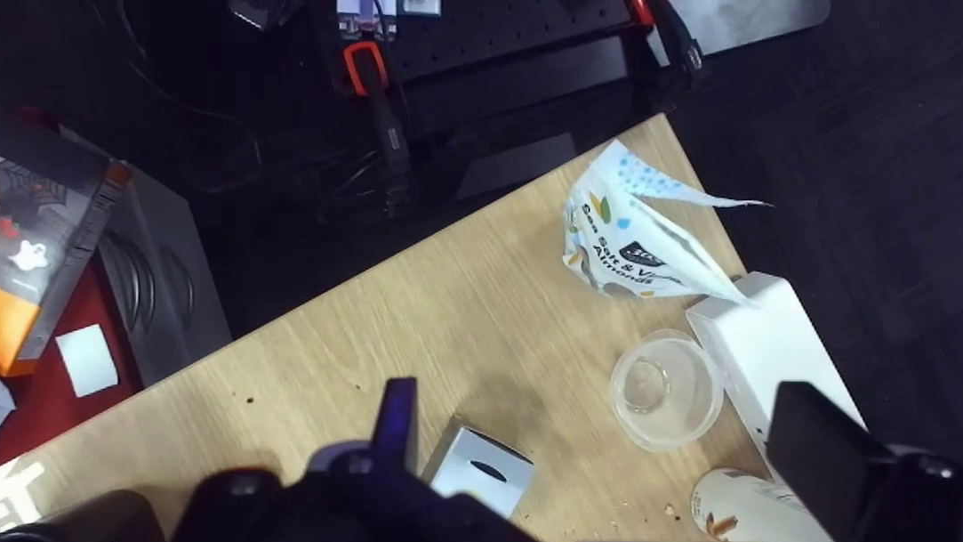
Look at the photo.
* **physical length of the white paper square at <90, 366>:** 2.7 in
